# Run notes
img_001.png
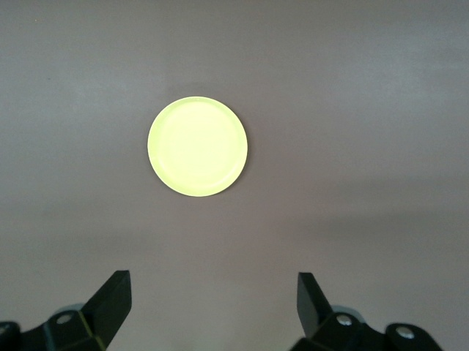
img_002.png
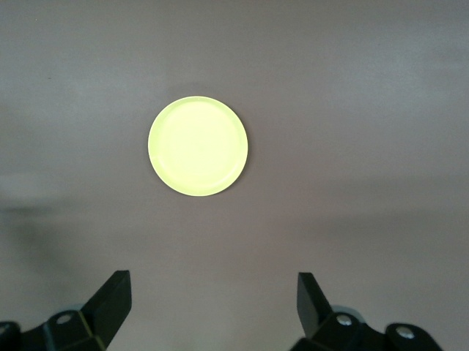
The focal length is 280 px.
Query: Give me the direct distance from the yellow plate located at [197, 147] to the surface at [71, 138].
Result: 24.5 centimetres
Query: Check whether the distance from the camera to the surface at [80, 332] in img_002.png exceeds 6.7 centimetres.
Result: Yes
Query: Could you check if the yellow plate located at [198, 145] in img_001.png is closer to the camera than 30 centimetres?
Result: No
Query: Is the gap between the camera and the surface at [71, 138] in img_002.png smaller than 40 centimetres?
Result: No
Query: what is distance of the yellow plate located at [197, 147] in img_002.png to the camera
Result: 53.3 centimetres
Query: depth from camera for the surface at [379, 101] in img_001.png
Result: 51.3 centimetres
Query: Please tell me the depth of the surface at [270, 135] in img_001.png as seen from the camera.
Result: 52.9 centimetres
